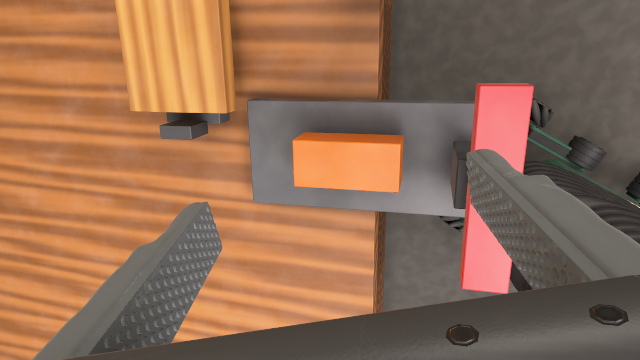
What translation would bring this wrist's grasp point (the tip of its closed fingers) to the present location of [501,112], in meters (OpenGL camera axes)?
(0.161, 0.073, -0.214)

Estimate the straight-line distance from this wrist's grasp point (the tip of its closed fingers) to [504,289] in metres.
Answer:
0.337

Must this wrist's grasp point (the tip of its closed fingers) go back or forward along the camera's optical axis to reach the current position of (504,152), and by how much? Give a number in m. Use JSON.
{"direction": "forward", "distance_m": 0.224}

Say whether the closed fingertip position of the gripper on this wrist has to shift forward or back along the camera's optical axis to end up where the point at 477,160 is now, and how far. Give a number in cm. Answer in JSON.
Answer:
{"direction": "back", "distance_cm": 2.2}

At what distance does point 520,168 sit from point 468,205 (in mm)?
60

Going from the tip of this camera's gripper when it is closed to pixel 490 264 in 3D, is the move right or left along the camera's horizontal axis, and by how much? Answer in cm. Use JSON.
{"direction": "right", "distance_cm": 16.8}

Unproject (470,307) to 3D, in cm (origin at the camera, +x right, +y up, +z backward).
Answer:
(2.4, -2.1, -7.0)

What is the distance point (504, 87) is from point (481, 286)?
20.6 centimetres

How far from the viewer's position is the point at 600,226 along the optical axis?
10.3 cm

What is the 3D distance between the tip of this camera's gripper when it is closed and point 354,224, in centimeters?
49.3

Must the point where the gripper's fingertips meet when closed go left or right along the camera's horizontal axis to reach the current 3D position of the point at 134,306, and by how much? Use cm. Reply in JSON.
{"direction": "left", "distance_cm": 6.0}

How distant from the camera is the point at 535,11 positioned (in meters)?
1.290

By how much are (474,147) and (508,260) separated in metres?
0.123

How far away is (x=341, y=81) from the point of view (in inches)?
24.20

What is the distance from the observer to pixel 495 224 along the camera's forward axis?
15.0cm

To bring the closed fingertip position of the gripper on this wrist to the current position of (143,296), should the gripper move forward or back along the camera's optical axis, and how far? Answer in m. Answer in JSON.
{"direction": "back", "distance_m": 0.059}

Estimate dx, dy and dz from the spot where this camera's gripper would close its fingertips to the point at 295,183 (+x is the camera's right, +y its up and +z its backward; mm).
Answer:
(-41, 5, -391)

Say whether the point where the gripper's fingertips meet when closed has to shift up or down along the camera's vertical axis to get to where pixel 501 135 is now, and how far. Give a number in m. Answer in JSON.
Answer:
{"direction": "up", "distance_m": 0.052}

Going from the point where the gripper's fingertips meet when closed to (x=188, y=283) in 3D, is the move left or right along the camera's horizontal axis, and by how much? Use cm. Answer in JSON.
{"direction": "left", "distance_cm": 5.5}

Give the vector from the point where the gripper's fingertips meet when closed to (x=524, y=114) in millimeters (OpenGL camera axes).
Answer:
(180, 70, -210)
